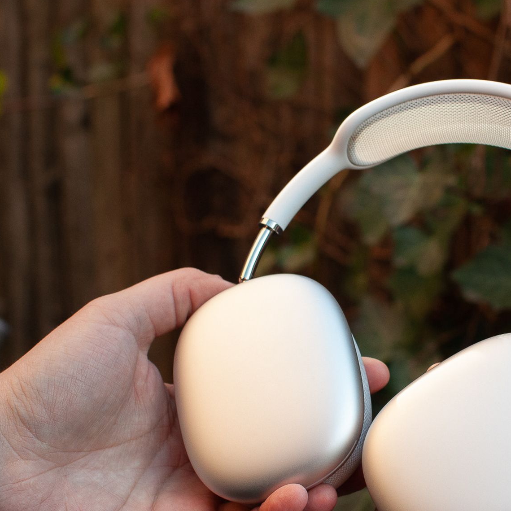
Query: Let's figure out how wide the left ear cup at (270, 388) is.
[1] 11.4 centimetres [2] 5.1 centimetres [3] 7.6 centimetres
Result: 3
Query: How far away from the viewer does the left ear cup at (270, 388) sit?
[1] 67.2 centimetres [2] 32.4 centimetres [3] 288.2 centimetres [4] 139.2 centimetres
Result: 2
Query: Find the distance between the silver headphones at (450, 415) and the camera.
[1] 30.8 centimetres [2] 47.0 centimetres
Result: 1
